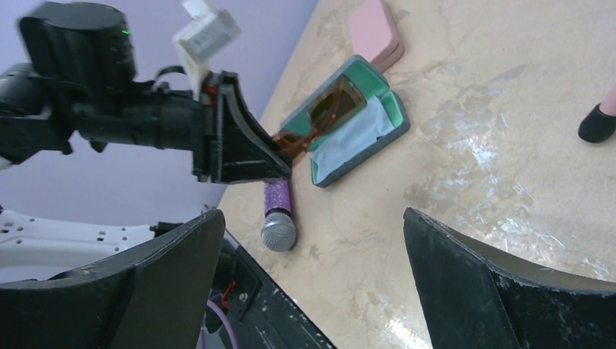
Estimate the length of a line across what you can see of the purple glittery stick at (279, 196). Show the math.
Actual span ≈ 4.0 cm
Edges: (264, 198), (290, 196)
Apparent span = √((290 − 264)² + (198 − 196)²) = 26 px
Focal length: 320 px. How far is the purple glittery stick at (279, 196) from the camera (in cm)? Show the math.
Depth = focal length × actual span / apparent span = 320 × 4.0 / 26 = 49.2 cm
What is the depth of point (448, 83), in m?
0.364
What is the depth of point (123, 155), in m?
0.687
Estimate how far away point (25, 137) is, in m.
0.270
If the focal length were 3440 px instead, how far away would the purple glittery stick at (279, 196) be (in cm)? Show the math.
Depth = focal length × actual span / apparent span = 3440 × 4.0 / 26 = 529.2 cm
